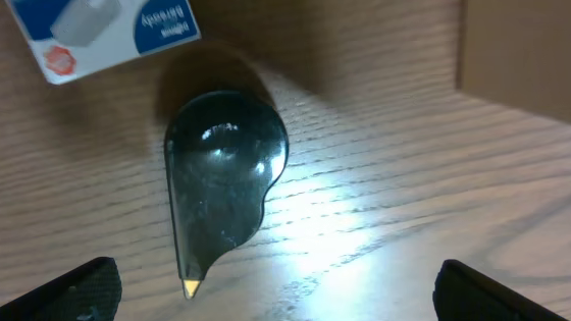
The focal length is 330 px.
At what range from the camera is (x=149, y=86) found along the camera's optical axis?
4.94 inches

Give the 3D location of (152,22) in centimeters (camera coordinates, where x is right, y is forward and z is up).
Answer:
(-4.3, 10.4, 4.4)

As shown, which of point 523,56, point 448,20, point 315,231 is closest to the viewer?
point 523,56

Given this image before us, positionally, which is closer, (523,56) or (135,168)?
(523,56)

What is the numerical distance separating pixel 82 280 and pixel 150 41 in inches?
2.89

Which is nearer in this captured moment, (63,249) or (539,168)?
(63,249)

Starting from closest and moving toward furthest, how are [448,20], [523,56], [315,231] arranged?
[523,56]
[448,20]
[315,231]

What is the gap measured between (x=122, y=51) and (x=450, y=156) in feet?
0.476

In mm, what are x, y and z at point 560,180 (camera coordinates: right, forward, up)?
(143, 175, -11)

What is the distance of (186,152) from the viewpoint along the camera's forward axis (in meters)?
0.119

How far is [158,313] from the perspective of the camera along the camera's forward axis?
164 millimetres

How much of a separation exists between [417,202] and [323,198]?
0.049 metres

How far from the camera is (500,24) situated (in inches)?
4.43

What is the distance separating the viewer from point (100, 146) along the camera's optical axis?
13.1 cm

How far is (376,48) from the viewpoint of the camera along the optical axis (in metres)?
0.135

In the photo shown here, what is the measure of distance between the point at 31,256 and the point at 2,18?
0.323 ft

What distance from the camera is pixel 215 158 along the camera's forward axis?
12.1 centimetres

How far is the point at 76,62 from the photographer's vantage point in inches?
4.09

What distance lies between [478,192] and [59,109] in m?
0.193

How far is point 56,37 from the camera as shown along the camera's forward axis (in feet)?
0.329

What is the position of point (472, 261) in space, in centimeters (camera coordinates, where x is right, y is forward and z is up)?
(10.4, 18.6, -5.6)

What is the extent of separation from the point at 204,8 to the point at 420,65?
0.090 metres

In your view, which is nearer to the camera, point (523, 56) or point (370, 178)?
point (523, 56)
